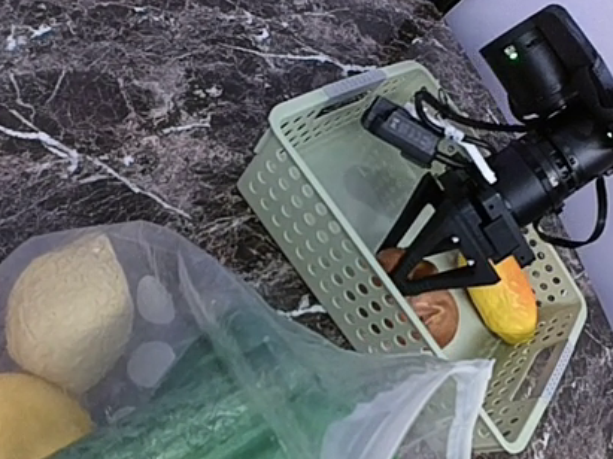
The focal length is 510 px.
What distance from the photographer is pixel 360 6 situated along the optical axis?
61.1 centimetres

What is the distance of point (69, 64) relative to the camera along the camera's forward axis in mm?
360

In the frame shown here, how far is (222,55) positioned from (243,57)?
22 millimetres

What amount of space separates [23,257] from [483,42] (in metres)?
0.75

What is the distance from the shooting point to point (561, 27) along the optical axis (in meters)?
0.30

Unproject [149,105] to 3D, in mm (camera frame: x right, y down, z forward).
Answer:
(-124, -99, 385)

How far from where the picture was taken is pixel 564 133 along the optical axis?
1.055ft

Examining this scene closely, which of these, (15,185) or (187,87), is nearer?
(15,185)

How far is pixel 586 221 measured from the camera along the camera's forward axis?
0.69 metres

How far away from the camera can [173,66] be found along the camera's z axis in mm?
414

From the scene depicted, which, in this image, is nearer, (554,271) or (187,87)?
(187,87)

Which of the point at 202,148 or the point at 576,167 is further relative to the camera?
the point at 202,148

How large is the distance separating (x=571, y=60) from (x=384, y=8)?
39.5 cm

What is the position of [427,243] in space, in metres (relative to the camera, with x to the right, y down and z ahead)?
(0.081, 0.009, 0.338)

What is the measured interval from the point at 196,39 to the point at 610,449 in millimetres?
650

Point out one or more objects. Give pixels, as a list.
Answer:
- whitish zipper (375,441)

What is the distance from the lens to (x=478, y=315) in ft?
1.52

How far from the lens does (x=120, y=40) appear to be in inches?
15.59
